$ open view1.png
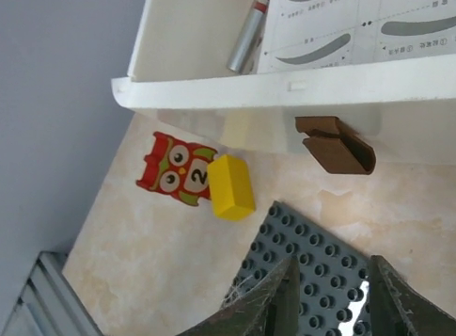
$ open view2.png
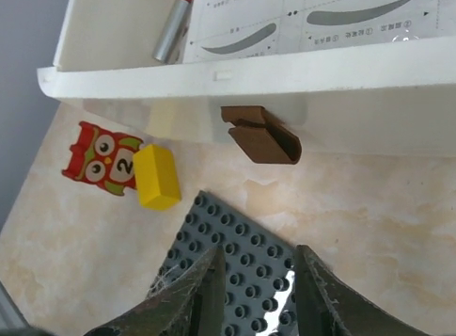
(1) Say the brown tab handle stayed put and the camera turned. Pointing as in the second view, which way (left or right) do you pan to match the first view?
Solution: Left.
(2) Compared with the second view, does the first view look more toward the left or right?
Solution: Left.
